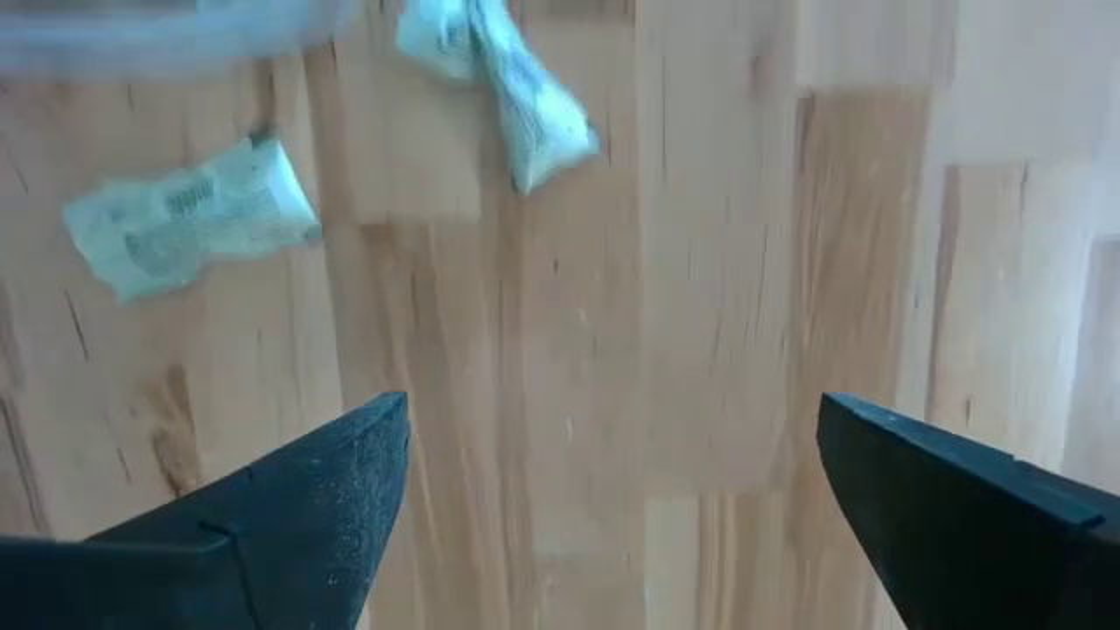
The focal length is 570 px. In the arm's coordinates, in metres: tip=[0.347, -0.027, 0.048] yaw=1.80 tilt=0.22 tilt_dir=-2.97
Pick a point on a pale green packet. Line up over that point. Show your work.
Pale green packet: at (223, 209)
Going straight down, the gripper lands at: (601, 352)
Gap right in the image ≈ -0.101 m
Gap up in the image ≈ 0.041 m
Image right, in the arm's axes = (cos(yaw), sin(yaw)) = (cos(1.80), sin(1.80)) = (-0.227, 0.974)
Image up, in the arm's axes = (-sin(yaw), cos(yaw)) = (-0.974, -0.227)
Move = gap right × image right + gap up × image up = -0.101 × (-0.227, 0.974) + 0.041 × (-0.974, -0.227) = (-0.017, -0.108) m
Goal = tip + move = (0.347, -0.027) + (-0.017, -0.108) = (0.330, -0.135) m
Length of the move = √((-0.017)² + (-0.108)²) = 0.109 m
Lined up already (within 0.02 m)? 0.109 ≥ 0.02, so no
